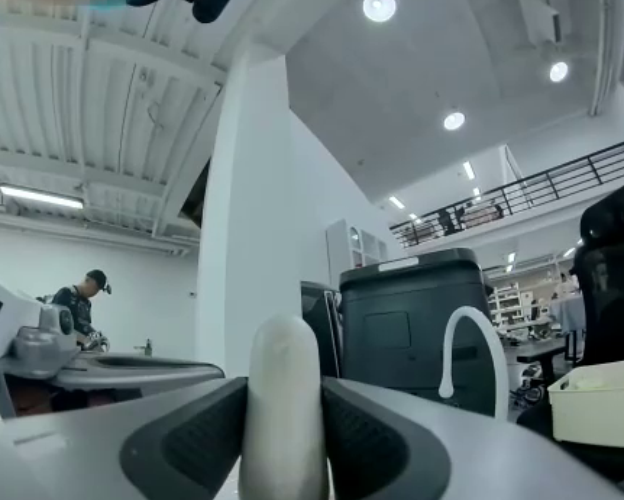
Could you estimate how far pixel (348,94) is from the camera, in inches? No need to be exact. I'd say 153 inches.
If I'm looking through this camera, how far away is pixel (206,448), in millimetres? Depth: 54 millimetres.
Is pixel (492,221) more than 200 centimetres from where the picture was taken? yes
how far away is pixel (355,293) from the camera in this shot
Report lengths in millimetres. It's 795 millimetres away.
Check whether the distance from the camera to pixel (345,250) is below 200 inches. yes
